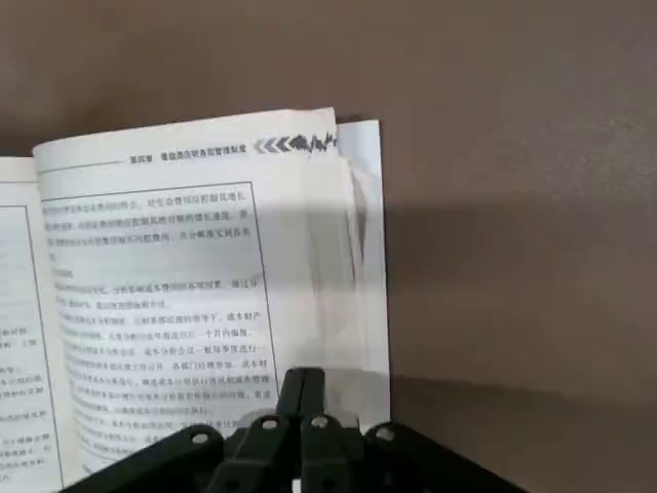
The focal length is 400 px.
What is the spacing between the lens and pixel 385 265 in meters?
0.148

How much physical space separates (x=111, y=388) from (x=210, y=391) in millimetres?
48

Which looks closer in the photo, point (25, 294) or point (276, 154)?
point (276, 154)

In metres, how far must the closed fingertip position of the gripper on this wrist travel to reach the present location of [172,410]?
0.062

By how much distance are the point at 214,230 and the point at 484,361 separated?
0.109m

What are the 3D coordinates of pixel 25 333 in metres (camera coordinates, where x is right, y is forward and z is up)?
(-0.158, 0.204, -0.044)

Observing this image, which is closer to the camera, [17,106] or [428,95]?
[428,95]

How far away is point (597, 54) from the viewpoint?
116 mm

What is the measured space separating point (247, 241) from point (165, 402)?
0.081 meters

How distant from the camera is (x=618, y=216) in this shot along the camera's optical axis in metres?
0.119

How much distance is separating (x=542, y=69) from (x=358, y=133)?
61 mm

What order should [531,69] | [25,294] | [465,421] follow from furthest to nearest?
[25,294]
[465,421]
[531,69]

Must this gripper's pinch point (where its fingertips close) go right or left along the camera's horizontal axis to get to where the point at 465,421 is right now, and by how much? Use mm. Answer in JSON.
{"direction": "right", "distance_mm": 59}

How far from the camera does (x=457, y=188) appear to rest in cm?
13.6

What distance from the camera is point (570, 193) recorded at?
0.123m

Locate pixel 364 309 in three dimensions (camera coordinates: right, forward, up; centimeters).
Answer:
(1.3, 14.8, -2.3)

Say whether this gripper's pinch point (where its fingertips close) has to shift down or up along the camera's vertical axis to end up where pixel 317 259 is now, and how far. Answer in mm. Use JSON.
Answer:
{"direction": "up", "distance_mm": 51}

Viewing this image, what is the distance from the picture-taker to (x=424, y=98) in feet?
0.447

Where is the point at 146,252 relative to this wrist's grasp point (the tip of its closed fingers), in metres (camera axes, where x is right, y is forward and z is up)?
(-0.064, 0.001, 0.053)

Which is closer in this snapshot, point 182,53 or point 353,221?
point 353,221

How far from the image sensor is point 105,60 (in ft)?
0.625

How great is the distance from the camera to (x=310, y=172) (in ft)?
0.461

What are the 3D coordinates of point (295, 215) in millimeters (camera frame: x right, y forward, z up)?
(-12, 143, 12)

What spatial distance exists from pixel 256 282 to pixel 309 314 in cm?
2.4

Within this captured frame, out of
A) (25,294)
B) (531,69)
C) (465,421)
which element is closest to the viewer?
(531,69)

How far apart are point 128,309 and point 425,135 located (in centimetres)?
13.6

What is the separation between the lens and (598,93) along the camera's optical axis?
0.117m
